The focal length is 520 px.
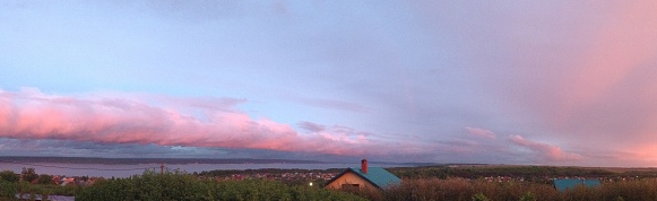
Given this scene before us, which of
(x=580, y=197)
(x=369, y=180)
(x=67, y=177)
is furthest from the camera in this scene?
(x=67, y=177)

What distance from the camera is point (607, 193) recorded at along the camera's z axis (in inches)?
764

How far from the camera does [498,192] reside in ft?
56.0

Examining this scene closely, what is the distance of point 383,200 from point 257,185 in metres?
8.62

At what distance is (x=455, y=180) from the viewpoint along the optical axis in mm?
17870

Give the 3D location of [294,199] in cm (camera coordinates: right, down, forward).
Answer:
(-58, 173, 915)

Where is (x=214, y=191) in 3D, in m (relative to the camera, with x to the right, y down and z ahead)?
(-1.91, 1.54, 8.92)

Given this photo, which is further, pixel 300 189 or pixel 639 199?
pixel 639 199

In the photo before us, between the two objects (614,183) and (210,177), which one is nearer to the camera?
(210,177)

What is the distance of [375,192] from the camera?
61.2 ft

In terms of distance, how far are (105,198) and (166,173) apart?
3.39 feet

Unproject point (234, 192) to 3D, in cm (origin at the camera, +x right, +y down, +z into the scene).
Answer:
(-155, 154, 882)

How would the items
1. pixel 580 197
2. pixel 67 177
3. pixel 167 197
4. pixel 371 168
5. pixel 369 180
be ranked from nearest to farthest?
1. pixel 167 197
2. pixel 580 197
3. pixel 369 180
4. pixel 371 168
5. pixel 67 177

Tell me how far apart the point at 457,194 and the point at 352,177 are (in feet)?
59.9

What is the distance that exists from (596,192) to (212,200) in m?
16.1

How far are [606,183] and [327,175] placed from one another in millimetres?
44802

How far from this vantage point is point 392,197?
55.9 ft

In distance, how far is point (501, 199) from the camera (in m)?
16.7

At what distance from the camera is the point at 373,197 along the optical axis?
1819 cm

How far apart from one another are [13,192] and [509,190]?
14.0 meters

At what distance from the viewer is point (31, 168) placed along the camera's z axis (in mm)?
42854

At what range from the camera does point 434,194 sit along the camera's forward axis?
16.2 m

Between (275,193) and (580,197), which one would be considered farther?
(580,197)
